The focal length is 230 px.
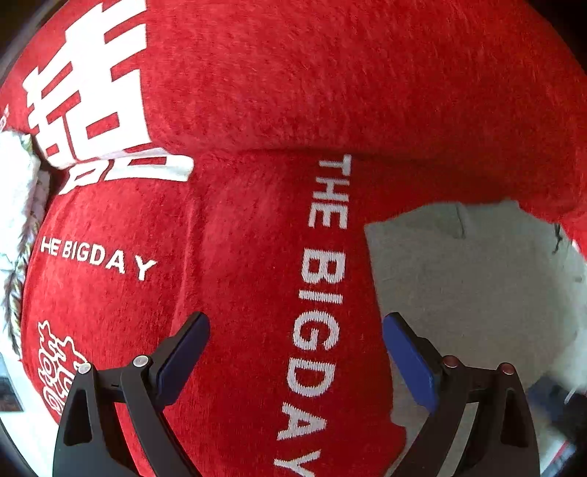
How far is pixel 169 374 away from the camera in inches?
2.64

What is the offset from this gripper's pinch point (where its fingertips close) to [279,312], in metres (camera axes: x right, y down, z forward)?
(-0.010, 0.010, 0.026)

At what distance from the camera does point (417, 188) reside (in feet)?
0.596

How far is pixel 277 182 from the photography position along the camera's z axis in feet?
0.642

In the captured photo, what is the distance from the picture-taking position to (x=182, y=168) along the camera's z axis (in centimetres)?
21.9

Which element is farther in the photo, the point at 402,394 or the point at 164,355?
the point at 402,394

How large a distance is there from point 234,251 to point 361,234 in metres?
0.103

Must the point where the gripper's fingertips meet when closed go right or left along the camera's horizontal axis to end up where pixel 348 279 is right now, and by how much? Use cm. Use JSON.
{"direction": "right", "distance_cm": 4.0}

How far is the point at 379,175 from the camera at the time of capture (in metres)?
0.188

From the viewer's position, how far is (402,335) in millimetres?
91

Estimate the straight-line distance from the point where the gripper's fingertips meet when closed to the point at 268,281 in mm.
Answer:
42

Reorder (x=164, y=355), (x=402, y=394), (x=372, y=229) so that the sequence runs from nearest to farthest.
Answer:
(x=164, y=355) → (x=402, y=394) → (x=372, y=229)

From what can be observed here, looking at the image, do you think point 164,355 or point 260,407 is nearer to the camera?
point 164,355

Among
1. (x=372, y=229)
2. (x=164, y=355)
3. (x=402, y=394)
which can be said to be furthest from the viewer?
(x=372, y=229)

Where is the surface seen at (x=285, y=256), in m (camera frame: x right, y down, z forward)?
(-0.006, 0.005, 0.171)

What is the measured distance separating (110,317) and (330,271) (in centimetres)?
22.0

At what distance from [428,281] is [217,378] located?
0.176 m

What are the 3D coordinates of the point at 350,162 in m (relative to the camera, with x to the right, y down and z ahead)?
(0.053, -0.081, 0.194)

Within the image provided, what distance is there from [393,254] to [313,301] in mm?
72

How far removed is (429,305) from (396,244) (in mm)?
55

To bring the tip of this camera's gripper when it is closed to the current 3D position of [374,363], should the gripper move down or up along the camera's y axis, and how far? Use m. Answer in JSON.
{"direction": "down", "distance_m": 0.043}

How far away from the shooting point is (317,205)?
0.599 ft

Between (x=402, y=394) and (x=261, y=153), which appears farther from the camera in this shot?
(x=261, y=153)

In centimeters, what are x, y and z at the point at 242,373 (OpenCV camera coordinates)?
(-3.7, 8.8, 14.2)

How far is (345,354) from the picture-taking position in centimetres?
14.0

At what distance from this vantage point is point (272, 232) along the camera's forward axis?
18.0 cm
